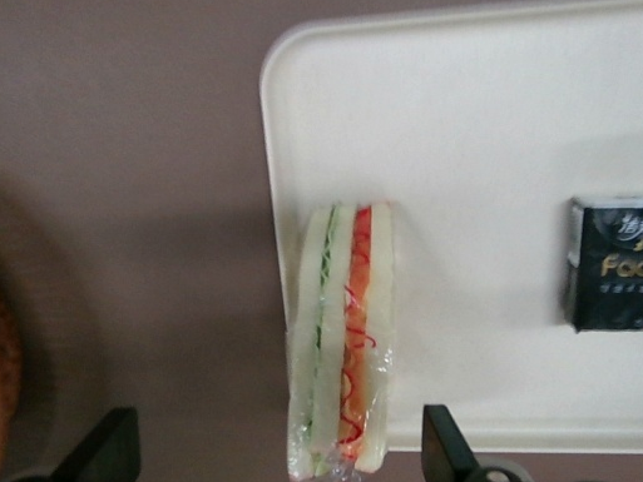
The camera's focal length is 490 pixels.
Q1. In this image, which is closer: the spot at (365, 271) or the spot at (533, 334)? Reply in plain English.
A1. The spot at (365, 271) is the nearer one.

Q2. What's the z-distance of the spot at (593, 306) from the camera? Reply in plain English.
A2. The depth is 252 mm.

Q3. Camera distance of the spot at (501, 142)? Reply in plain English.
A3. I'd estimate 265 mm.

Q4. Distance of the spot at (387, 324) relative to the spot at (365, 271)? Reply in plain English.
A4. Roughly 30 mm.

